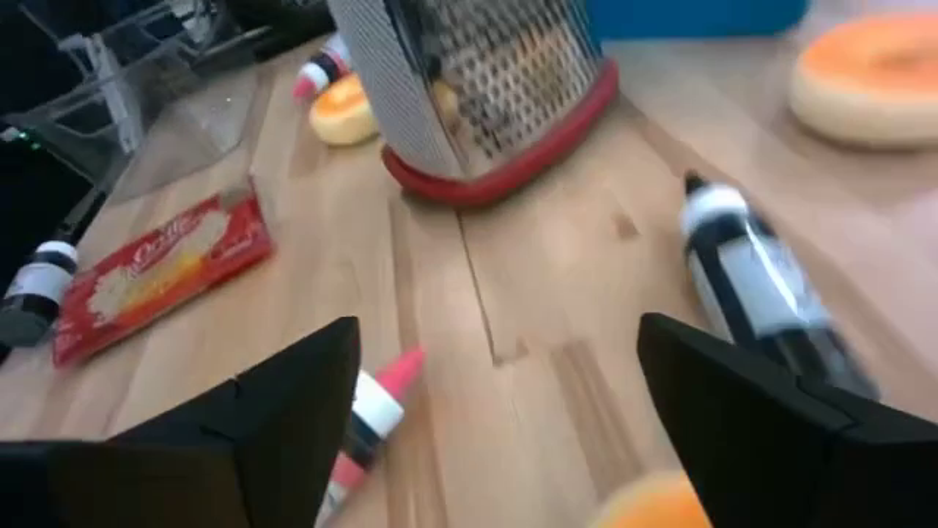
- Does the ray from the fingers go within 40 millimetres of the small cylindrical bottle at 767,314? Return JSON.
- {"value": false}
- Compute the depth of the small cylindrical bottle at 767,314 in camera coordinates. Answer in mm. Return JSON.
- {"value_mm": 157}
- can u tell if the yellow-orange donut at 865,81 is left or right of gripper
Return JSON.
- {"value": "right"}
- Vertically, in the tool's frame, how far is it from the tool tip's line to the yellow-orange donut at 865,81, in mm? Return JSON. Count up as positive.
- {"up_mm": 56}
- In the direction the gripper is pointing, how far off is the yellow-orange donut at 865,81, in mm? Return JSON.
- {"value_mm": 136}
